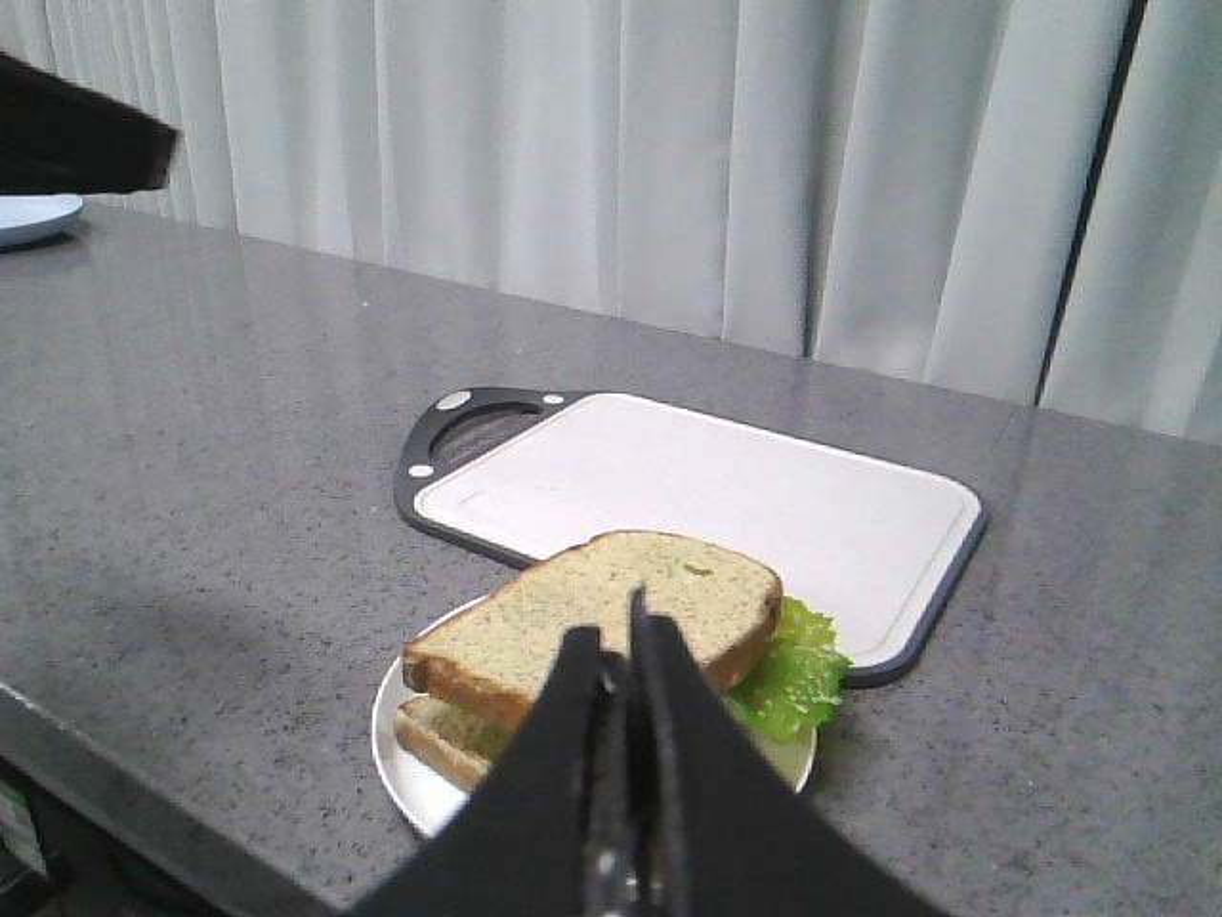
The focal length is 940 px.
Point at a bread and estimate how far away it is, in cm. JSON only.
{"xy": [485, 663], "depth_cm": 35.8}
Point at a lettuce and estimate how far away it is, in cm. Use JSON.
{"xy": [791, 688], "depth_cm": 37.5}
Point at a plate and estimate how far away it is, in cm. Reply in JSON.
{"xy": [27, 218], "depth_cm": 111.3}
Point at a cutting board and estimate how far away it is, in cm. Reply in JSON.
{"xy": [867, 539], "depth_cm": 55.2}
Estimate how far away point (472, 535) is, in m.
0.545
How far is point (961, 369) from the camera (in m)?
0.785
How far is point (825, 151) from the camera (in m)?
0.794
